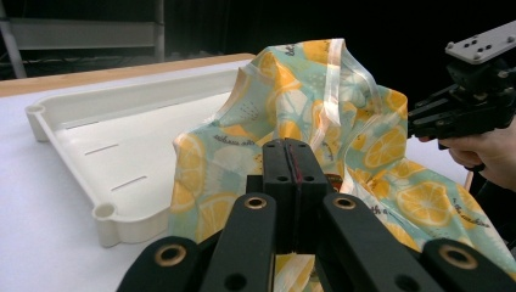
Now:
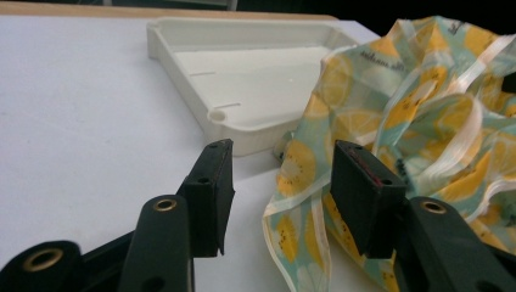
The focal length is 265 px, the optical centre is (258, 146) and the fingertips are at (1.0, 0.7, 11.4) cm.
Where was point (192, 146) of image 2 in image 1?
[87, 243]
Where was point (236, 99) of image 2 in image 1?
[141, 171]
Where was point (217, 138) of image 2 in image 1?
[110, 232]
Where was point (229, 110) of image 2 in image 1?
[130, 189]
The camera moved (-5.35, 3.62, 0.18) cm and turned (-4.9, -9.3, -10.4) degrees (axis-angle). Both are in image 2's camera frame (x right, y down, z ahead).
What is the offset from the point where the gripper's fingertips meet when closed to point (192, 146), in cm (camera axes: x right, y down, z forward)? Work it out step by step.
Same point in image 1: (87, 243)
Lens distortion: small
With the camera's turn undone = (87, 243) rotated by (4.9, 9.3, 10.4) degrees = (134, 186)
Disparity in x = 134 − 192 = -58 px
Pixels from centre = 134 − 258 = -124 px
Depth = (focal length × move right − pixels from centre × move ahead) / disparity = (265 × (-5.35) − (-124) × 0.18) / (-58) = (-1417.75 − (-22.32)) / (-58) = -1395.43 / (-58) = 24.1 cm
Right of the camera = (x − centre x) × depth / focal length = (192 − 258) × 24.1 / 265 = -6.0 cm
Down from the camera = (y − centre y) × depth / focal length = (146 − 146) × 24.1 / 265 = 0.0 cm
Offset = (right, down, depth) − fingertips = (-6.0, 0.0, 24.1) − (1.0, 0.7, 11.4) = (-7.0, -0.7, 12.7) cm
Between the fingers? no
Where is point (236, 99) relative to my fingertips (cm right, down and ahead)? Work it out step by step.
Same point in image 1: (141, 171)
Lens distortion: small
With the camera's turn undone = (141, 171) rotated by (4.9, 9.3, 10.4) degrees = (189, 131)
Disparity in x = 189 − 236 = -47 px
Pixels from centre = 189 − 258 = -69 px
Depth = (focal length × move right − pixels from centre × move ahead) / disparity = (265 × (-5.35) − (-69) × 0.18) / (-47) = (-1417.75 − (-12.42)) / (-47) = -1405.33 / (-47) = 29.9 cm
Right of the camera = (x − centre x) × depth / focal length = (236 − 258) × 29.9 / 265 = -2.5 cm
Down from the camera = (y − centre y) × depth / focal length = (99 − 146) × 29.9 / 265 = -5.3 cm
Offset = (right, down, depth) − fingertips = (-2.5, -5.3, 29.9) − (1.0, 0.7, 11.4) = (-3.5, -6.0, 18.5) cm
Between the fingers? no
